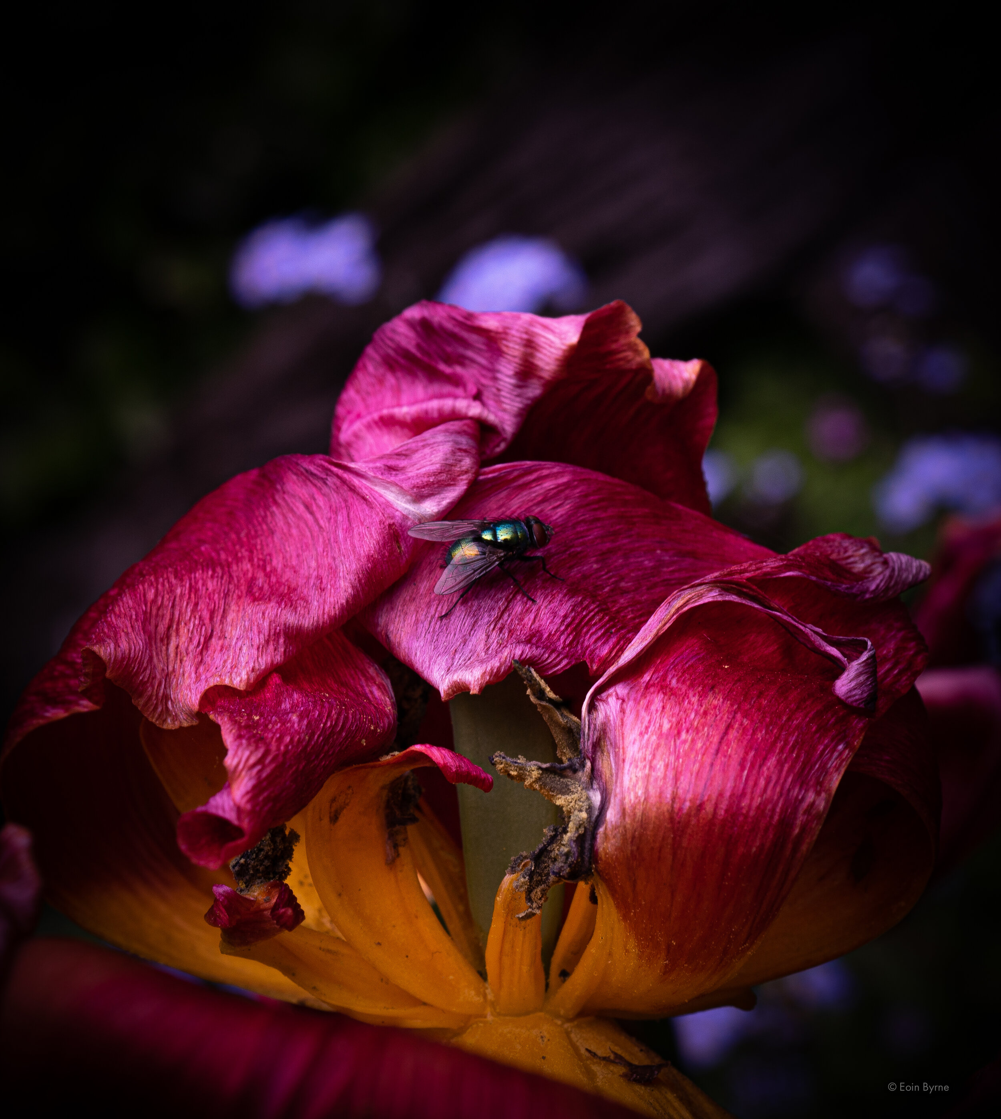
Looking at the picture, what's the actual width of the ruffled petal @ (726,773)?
about 2.9 cm
